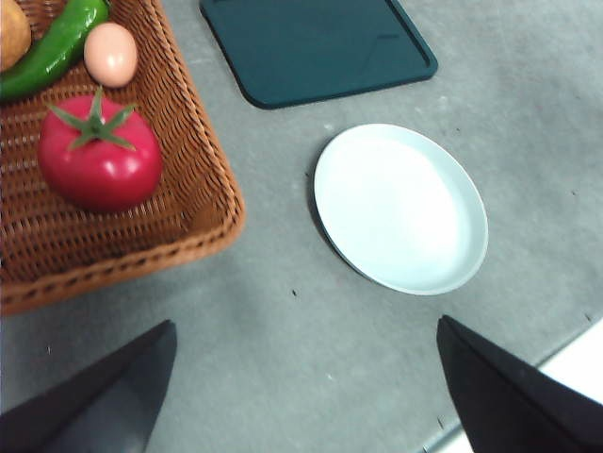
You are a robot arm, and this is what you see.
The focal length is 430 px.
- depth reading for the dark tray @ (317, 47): 50.2 centimeters
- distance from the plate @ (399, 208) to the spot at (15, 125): 34.6 centimeters
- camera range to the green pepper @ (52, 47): 35.4 centimeters
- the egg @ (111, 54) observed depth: 35.7 centimeters
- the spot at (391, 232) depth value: 42.0 centimeters
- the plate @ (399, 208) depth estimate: 43.7 centimeters
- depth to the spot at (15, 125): 34.3 centimeters
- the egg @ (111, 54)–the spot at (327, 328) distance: 29.1 centimeters
